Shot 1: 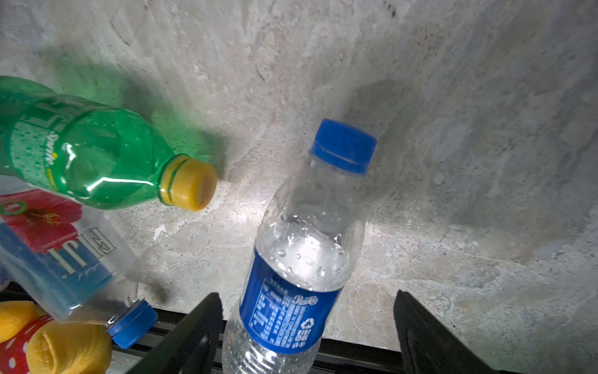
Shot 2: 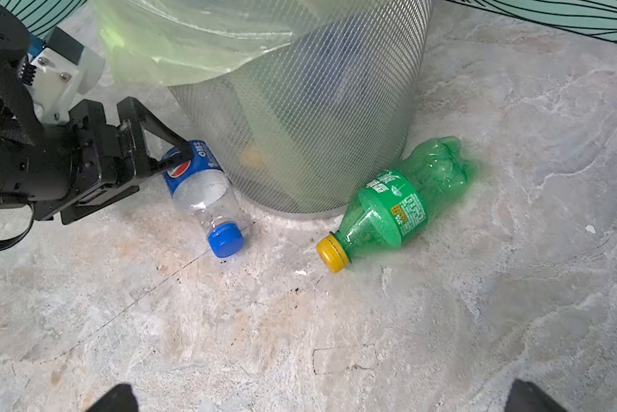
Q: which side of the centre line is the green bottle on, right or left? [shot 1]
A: left
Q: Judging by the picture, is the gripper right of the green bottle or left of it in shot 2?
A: left
